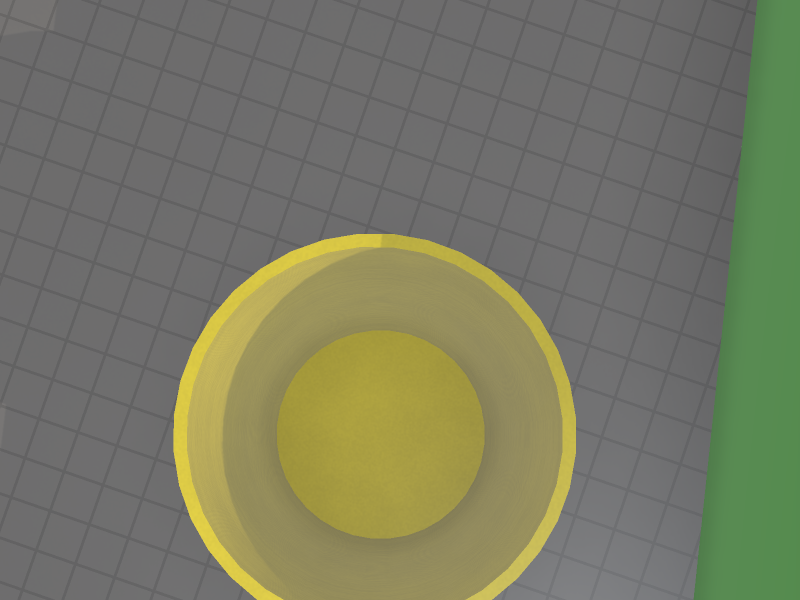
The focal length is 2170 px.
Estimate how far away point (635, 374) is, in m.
0.595
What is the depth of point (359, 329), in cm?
58.7
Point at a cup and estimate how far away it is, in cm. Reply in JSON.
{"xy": [374, 426], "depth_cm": 59.0}
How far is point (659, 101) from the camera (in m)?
0.599
